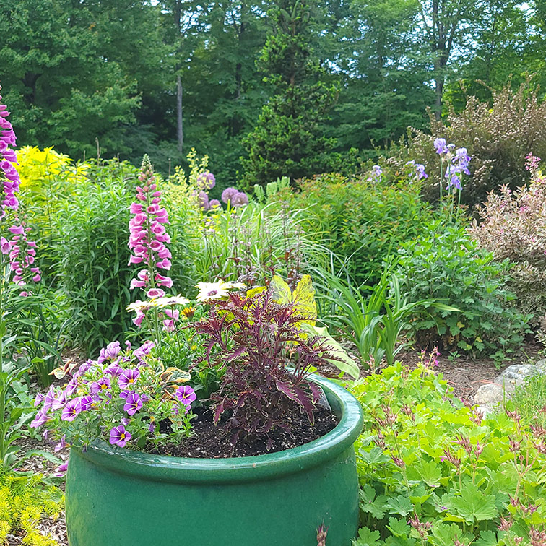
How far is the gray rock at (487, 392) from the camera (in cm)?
323.0
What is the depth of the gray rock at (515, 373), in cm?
358.2
